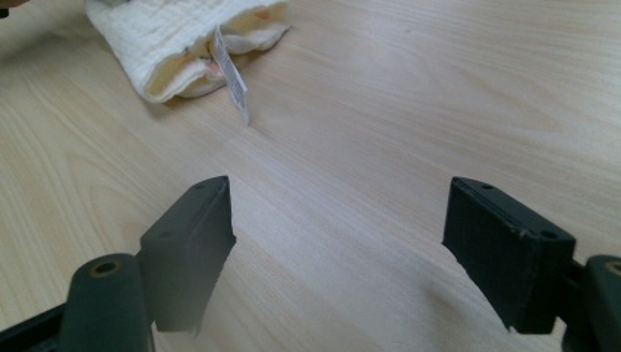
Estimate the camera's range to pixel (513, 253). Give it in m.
The camera is 0.069 metres from pixel (513, 253).
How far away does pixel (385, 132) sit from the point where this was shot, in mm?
Roughly 168 millimetres from the viewpoint.
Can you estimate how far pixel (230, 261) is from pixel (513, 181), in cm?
That's roughly 13.0 centimetres.
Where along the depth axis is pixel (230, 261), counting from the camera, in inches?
That's 5.6 inches.
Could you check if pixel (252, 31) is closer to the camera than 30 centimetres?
Yes.
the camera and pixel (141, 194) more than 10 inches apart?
No.
